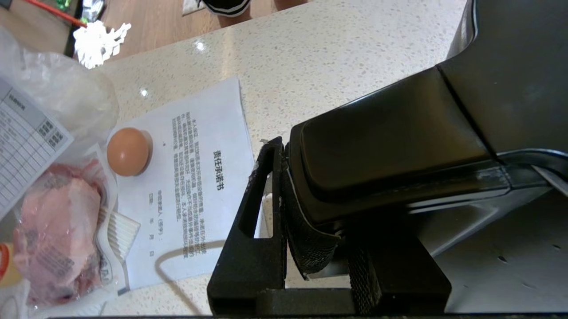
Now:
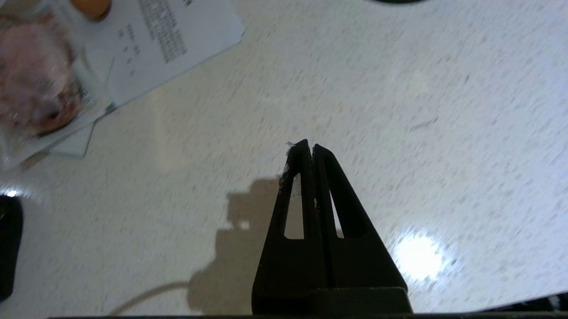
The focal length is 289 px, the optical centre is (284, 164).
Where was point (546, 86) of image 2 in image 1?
out of view
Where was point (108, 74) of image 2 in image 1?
[129, 246]
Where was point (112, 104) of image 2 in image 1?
[125, 287]
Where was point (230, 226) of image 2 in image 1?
out of view
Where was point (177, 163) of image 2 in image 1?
out of view
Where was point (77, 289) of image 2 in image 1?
out of view
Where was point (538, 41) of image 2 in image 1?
out of view
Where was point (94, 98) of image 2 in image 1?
[111, 273]
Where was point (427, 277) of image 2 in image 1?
out of view
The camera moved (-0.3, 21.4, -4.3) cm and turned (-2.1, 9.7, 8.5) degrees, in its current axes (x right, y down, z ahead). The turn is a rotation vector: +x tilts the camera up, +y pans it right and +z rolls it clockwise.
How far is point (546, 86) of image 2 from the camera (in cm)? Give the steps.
Match in image 1: out of view, so can't triangulate
Depth by eye ≈ 24.0 cm
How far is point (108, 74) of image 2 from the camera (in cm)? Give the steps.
Match in image 1: (129, 246)
Lens distortion: small
Without the rotation = (129, 246) rotated by (2.1, -9.7, -8.5) degrees = (77, 271)
Parallax in y = 271 - 74 = 197 px
Pixels from centre = 271 - 164 = 107 px
Depth = (focal length × move down - pixels from centre × move ahead) / parallax = (289 × 21.4 - 107 × (-4.3)) / 197 = (6184.6 - (-460.1)) / 197 = 6644.7 / 197 = 33.7 cm
